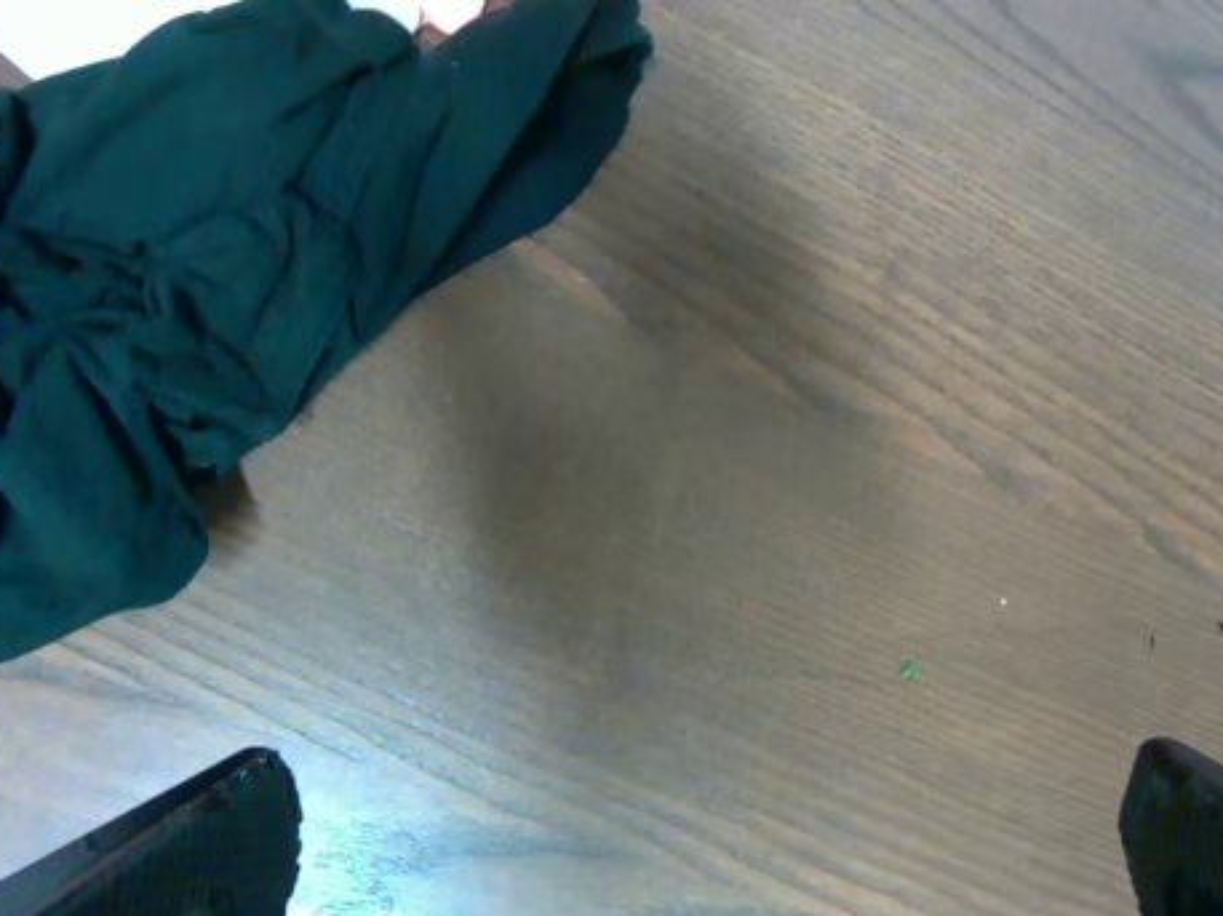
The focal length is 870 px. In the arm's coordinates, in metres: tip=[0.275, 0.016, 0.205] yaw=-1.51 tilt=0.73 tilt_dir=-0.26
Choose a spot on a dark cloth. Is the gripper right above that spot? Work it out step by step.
Dark cloth: at (142, 241)
Spot straight below the gripper: (521, 714)
Offset right in the picture ≈ -0.120 m
Offset up in the picture ≈ 0.136 m
Picture right, in the arm's axes = (cos(yaw), sin(yaw)) = (cos(-1.51), sin(-1.51)) = (0.061, -0.998)
Picture up, in the arm's axes = (-sin(yaw), cos(yaw)) = (0.998, 0.061)
Move = offset right × picture right + offset up × picture up = -0.120 × (0.061, -0.998) + 0.136 × (0.998, 0.061) = (0.128, 0.128) m
Goal = tip + move = (0.275, 0.016) + (0.128, 0.128) = (0.403, 0.144) m
Distance to move = √(0.128² + 0.128²) = 0.181 m
Lined up (within 0.02 m)? 0.181 ≥ 0.02, so no
